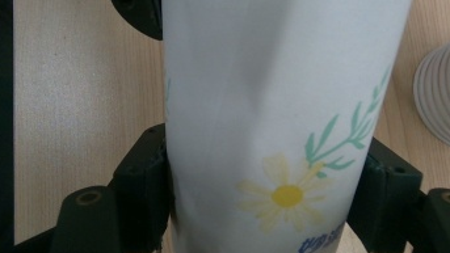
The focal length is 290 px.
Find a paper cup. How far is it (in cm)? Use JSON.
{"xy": [281, 37], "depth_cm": 4.4}
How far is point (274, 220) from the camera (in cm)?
5.5
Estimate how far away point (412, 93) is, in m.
0.184
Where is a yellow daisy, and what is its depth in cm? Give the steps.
Location: (285, 201)
Endpoints: (237, 185), (316, 201)
Span in pixels = √((316 − 237)² + (201 − 185)²) = 81 px
Actual span ≈ 1.6 cm
Depth = focal length × actual span ÷ span in pixels = 290 × 1.6 ÷ 81 = 5.7 cm
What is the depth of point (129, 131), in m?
0.164
